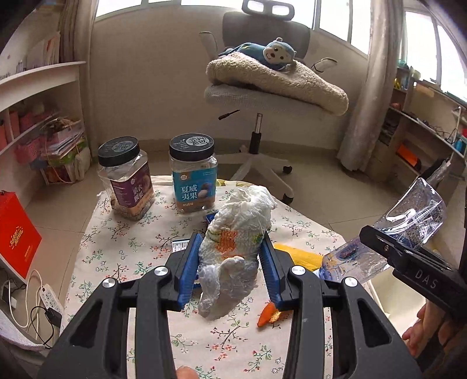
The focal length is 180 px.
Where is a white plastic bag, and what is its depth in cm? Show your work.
Location: (229, 249)
Endpoints: (201, 243), (257, 258)
Apparent size = √((257 − 201)² + (258 − 243)²) = 58 px
Real size ≈ 3.6 cm
Distance = focal length × real size ÷ apparent size = 180 × 3.6 ÷ 58 = 11.2 cm
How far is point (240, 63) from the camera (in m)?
0.494
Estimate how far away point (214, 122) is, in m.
1.159
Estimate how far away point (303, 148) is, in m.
1.377
